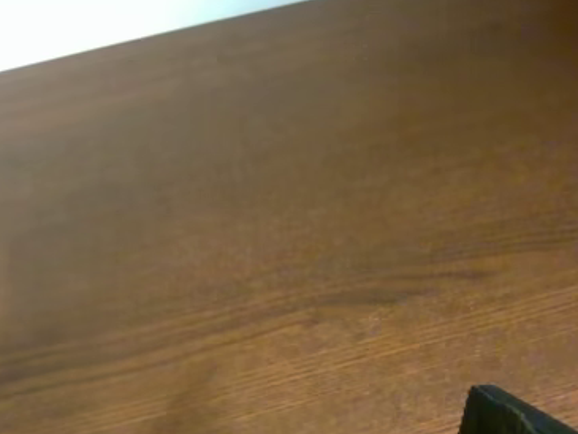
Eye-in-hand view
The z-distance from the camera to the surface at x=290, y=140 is 39.6 cm.
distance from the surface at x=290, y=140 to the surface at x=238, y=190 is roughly 6.9 cm
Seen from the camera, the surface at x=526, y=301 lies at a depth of 27.8 cm.
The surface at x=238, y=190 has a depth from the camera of 35.3 cm.
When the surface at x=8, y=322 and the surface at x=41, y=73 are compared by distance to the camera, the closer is the surface at x=8, y=322.
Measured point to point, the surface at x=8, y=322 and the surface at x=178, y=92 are 26.3 cm apart.
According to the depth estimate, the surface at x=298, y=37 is 53.0 cm from the camera.
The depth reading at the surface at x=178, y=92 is 46.2 cm.
